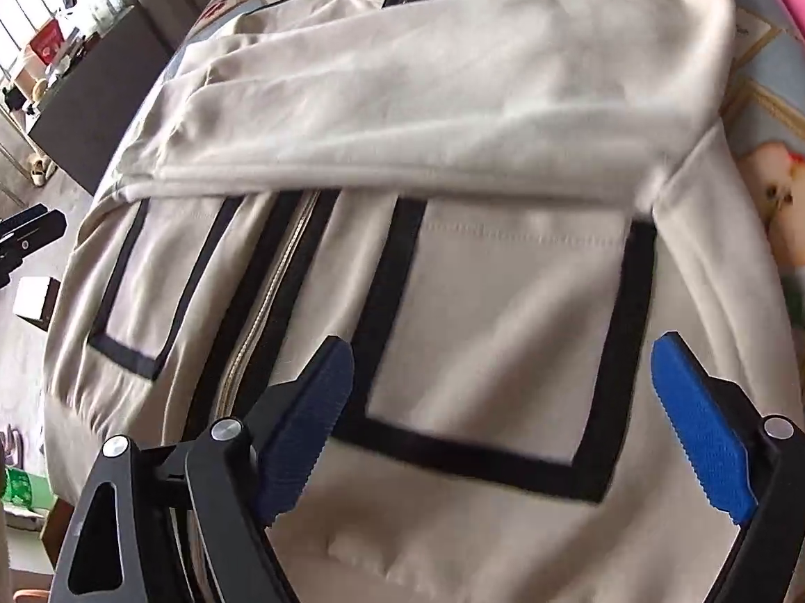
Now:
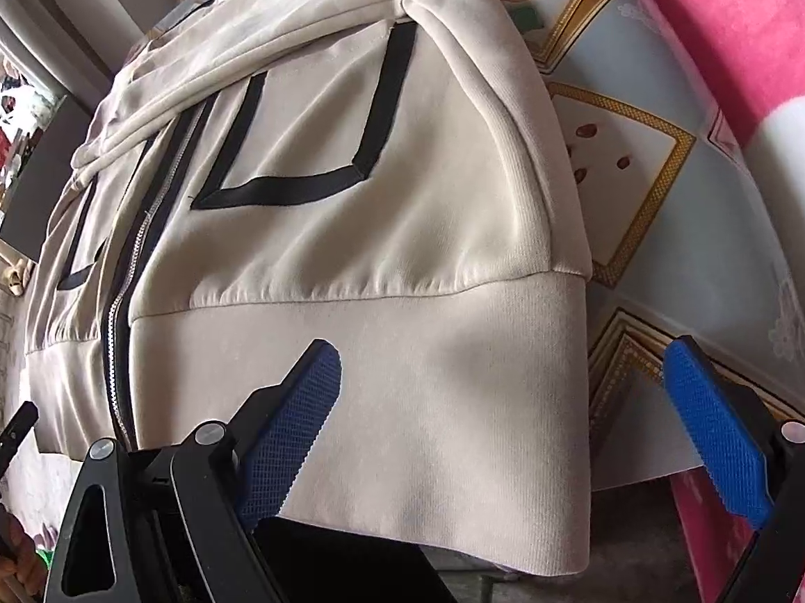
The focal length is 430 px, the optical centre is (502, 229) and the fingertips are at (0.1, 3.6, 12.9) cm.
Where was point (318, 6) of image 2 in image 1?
[529, 154]
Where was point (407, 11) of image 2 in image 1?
[656, 220]
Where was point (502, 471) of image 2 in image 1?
out of view
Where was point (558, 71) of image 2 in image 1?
out of view
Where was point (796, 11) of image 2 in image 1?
out of view
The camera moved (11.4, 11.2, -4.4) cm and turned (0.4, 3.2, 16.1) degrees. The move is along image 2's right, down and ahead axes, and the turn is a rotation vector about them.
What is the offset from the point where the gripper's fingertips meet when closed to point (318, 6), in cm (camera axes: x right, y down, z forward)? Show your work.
In image 1: (529, 154)
Lens distortion: too large to triangulate
Depth by eye ≈ 24.1 cm
Right of the camera ≈ -12.4 cm
Down from the camera ≈ -15.0 cm
Offset = (right, down, depth) - fingertips = (-12.4, -15.0, 24.1) - (0.1, 3.6, 12.9) = (-12.5, -18.6, 11.2) cm
Between the fingers? no
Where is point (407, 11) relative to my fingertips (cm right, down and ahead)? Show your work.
In image 1: (656, 220)
Lens distortion: too large to triangulate
Depth by eye ≈ 22.8 cm
Right of the camera ≈ -5.7 cm
Down from the camera ≈ -13.0 cm
Offset = (right, down, depth) - fingertips = (-5.7, -13.0, 22.8) - (0.1, 3.6, 12.9) = (-5.8, -16.6, 9.9) cm
Between the fingers? no
